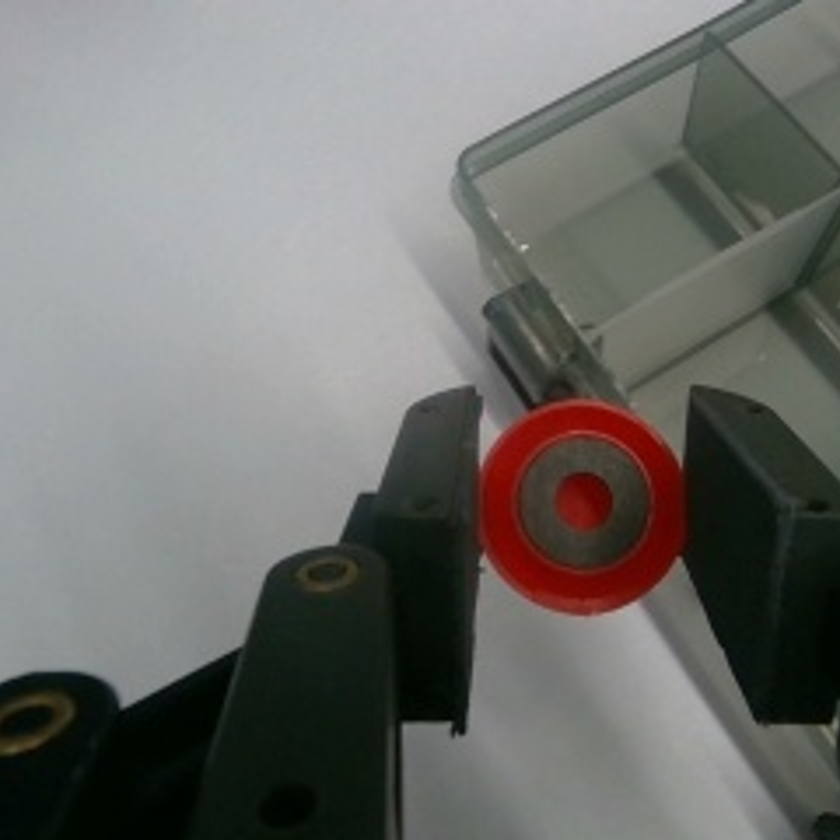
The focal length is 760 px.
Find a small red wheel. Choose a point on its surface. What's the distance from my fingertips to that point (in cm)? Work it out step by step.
Where the fingertips would meet: pixel (573, 463), depth ≈ 11.2 cm
Small red wheel: pixel (582, 481), depth ≈ 9.0 cm
Forward = object depth - fingertip depth = 9.0 - 11.2 = -2.2 cm
Right of the fingertips ≈ -0.1 cm
Down from the fingertips ≈ 0.1 cm
Total distance = sqrt(forward^2 + right^2 + down^2) = sqrt((-2.2)^2 + (-0.1)^2 + 0.1^2) = 2.2 cm
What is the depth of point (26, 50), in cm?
22.6
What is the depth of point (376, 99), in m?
0.21
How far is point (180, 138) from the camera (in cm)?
21.3
